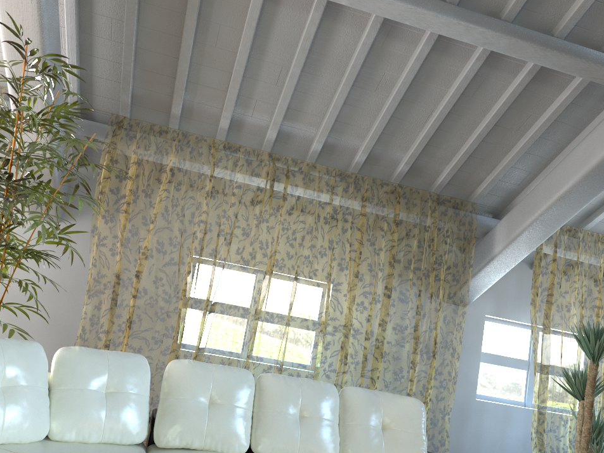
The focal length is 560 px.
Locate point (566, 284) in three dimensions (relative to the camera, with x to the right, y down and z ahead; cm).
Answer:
(541, 119, 1157)

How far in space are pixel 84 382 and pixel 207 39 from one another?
109 inches

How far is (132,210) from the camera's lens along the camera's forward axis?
1111 centimetres

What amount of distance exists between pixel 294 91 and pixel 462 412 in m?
3.89

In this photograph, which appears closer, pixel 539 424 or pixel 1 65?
pixel 1 65

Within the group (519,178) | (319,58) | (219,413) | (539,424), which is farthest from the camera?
(539,424)

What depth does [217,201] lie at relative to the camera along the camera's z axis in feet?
36.0

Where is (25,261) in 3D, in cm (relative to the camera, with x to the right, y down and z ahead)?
(-260, 33, 525)

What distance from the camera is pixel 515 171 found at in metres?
5.32

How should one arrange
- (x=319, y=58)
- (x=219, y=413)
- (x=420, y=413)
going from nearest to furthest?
(x=219, y=413) → (x=420, y=413) → (x=319, y=58)

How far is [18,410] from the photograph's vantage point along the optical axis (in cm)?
230

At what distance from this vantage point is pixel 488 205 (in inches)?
226

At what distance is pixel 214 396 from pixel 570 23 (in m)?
3.45

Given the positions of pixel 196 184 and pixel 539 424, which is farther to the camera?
pixel 539 424

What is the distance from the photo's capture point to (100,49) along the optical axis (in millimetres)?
4418

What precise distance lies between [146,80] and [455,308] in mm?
8097

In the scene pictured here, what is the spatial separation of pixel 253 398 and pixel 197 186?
8290 millimetres

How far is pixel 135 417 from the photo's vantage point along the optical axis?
2.66 metres

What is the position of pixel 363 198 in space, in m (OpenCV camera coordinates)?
(1.69, -0.76, 15.44)

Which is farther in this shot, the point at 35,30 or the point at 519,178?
the point at 519,178

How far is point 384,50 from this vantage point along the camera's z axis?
4.31m

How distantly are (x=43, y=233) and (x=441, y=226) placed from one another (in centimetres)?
876

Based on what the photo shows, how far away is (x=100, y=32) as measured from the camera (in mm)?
4292
